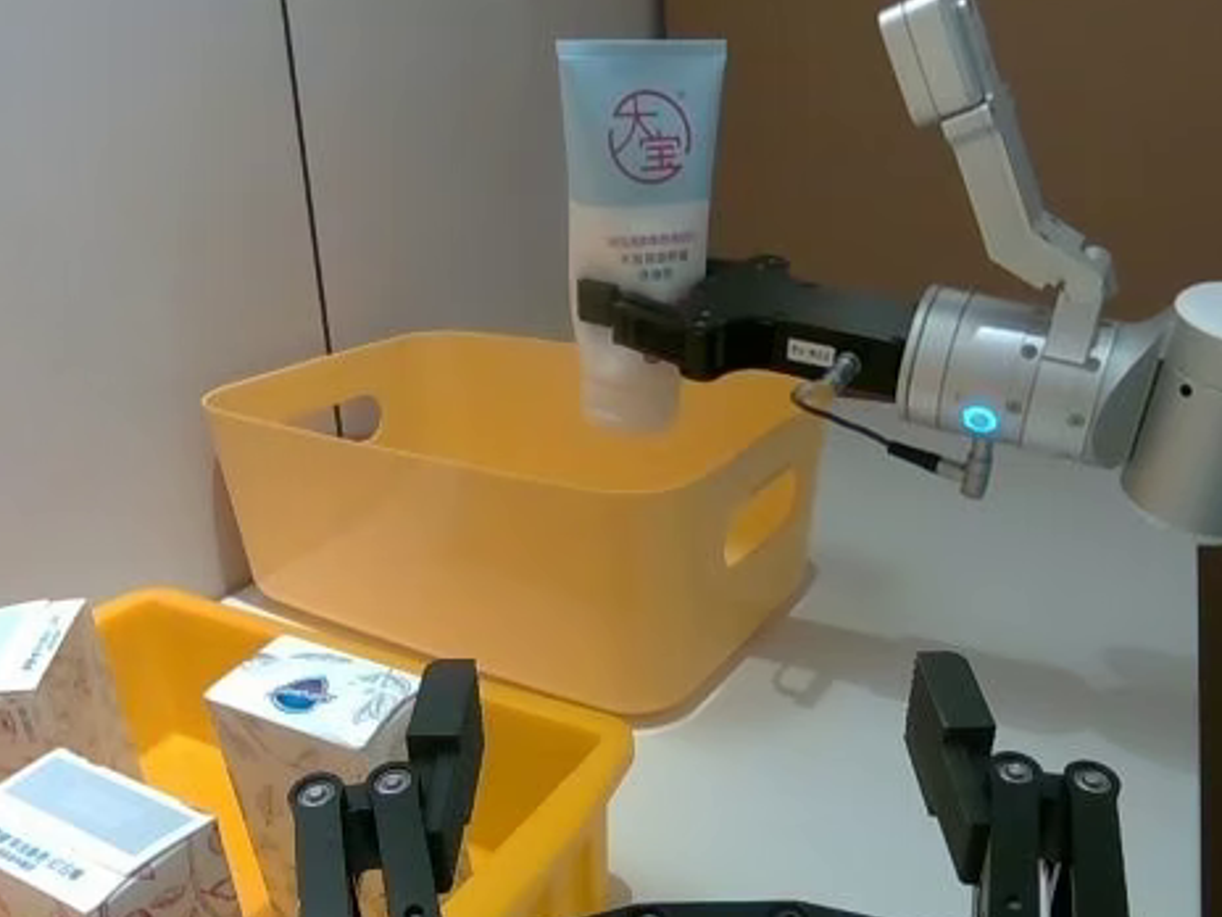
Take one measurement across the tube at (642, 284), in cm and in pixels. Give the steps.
Physical span ≈ 17.2 cm
Edges: (642, 40), (642, 430)
Apparent span = 430 - 40 = 390 px
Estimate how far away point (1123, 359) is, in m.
0.373
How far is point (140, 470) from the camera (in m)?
0.529
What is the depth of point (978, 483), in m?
0.442
